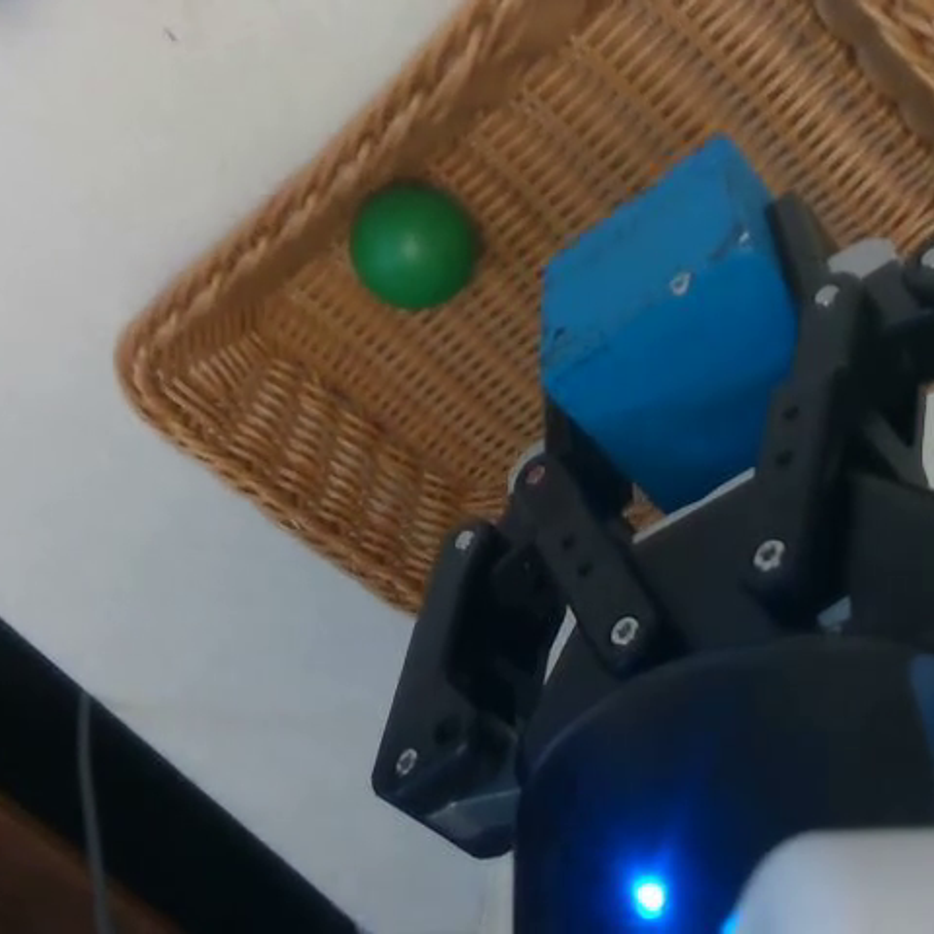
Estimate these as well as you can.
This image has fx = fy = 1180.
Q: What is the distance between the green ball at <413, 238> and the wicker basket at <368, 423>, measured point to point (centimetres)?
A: I'd say 11.9 cm.
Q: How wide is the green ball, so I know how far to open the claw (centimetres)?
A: I'd put it at 4.3 cm.
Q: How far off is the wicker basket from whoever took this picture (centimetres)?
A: That's 49.3 cm.
